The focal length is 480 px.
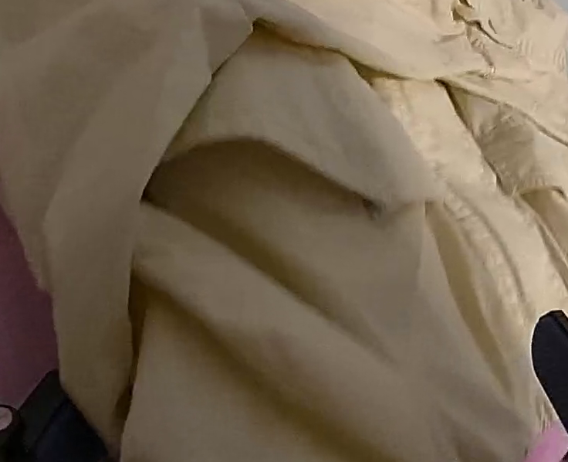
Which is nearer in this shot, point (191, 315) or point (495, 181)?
point (191, 315)

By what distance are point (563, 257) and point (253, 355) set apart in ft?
0.693

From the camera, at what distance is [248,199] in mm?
100

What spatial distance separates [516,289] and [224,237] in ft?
0.469

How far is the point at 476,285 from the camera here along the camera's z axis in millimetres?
165

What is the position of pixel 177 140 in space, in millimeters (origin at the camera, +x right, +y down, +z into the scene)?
(-23, -19, 96)

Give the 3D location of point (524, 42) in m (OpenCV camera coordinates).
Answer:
(0.224, -0.175, 0.378)

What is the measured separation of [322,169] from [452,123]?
178mm

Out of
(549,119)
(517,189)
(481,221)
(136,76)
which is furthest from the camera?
(549,119)

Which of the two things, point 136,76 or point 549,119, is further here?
point 549,119

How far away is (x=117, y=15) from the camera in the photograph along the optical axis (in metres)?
0.102

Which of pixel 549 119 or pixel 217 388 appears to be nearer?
pixel 217 388

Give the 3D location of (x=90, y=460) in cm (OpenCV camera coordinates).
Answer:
(-4.0, 4.7, 8.4)

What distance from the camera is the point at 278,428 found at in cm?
8.4

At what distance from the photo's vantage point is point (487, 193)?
22.6cm

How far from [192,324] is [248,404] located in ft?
0.060

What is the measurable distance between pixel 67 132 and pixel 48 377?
0.171ft

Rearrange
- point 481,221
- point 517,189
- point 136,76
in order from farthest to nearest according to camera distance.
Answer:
point 517,189, point 481,221, point 136,76

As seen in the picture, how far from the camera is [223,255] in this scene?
9.6cm

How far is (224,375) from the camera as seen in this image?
86 mm

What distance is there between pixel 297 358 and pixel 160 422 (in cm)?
2.8

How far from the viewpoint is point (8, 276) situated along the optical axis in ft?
0.338

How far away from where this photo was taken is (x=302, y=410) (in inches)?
3.36
